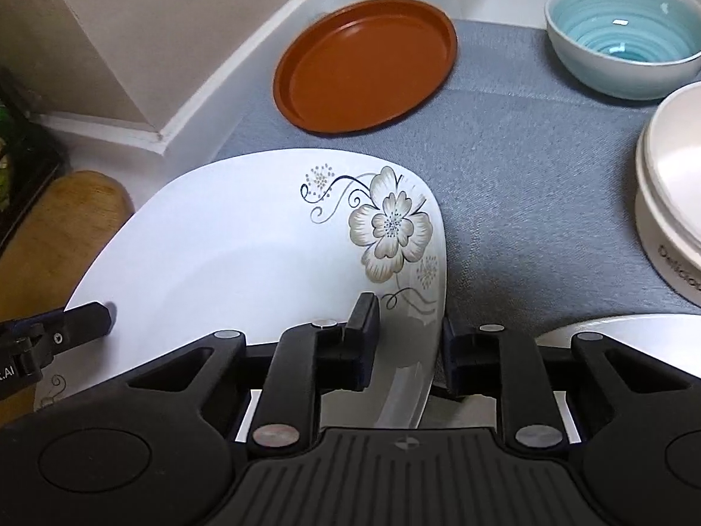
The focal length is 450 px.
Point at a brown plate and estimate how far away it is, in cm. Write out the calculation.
Location: (375, 59)
Opposite edges: (276, 104), (452, 26)
Size in pixels = sqrt((452 - 276)^2 + (104 - 26)^2) = 193 px
True size: about 15.2 cm
Depth = focal length * true size / size in pixels = 450 * 15.2 / 193 = 35.4 cm
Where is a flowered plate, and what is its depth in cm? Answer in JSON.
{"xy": [259, 244], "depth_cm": 20.5}
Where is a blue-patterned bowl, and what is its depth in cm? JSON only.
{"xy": [633, 37], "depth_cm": 29.4}
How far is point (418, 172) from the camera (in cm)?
28.3
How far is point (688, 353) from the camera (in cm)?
15.3
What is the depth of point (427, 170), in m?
0.28
